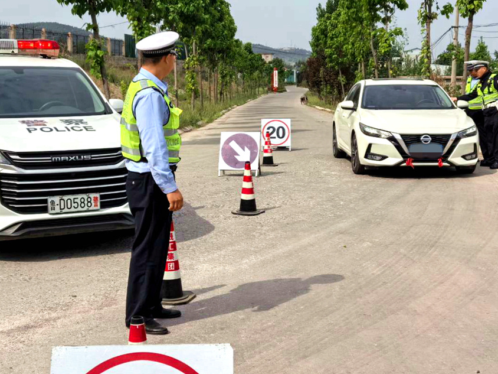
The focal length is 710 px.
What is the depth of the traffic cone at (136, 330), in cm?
288.3
